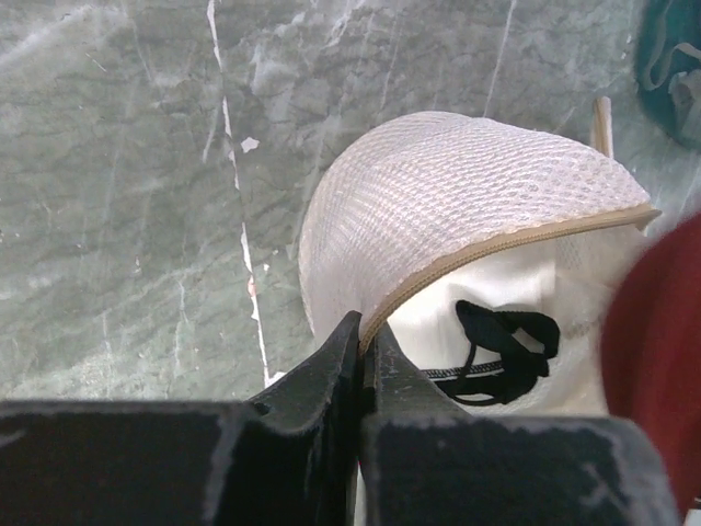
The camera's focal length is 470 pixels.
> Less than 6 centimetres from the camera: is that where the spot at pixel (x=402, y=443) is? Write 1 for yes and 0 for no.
1
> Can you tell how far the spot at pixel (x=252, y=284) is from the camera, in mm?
242 millimetres.
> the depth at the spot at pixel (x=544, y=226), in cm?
12.3 centimetres.
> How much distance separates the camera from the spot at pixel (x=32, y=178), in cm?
19.2 centimetres.
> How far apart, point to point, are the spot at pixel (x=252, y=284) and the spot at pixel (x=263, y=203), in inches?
1.6 inches.
